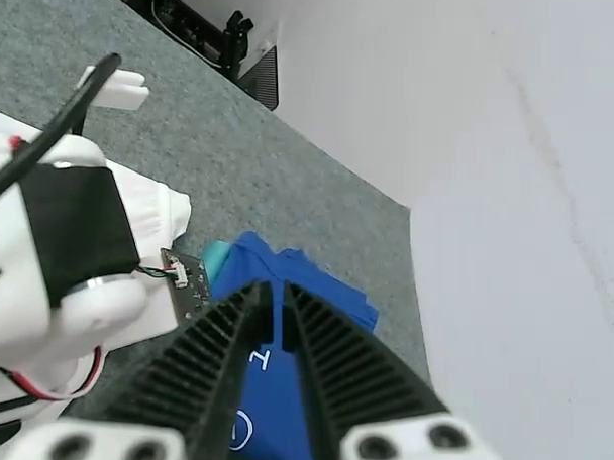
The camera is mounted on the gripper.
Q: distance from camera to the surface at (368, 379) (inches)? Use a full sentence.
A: From the lens, the surface at (368, 379) is about 3.6 inches away.
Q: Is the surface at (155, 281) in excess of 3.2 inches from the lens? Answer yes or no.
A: yes
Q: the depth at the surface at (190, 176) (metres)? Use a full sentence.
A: The z-distance from the camera to the surface at (190, 176) is 0.449 metres.
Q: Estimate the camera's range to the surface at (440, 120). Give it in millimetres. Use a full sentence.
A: Seen from the camera, the surface at (440, 120) lies at a depth of 820 millimetres.
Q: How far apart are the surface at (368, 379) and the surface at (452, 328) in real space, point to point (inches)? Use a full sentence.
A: As the crow flies, the surface at (368, 379) to the surface at (452, 328) is 22.6 inches.
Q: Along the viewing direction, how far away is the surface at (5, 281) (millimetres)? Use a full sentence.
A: Measured from the camera, the surface at (5, 281) is 107 millimetres away.
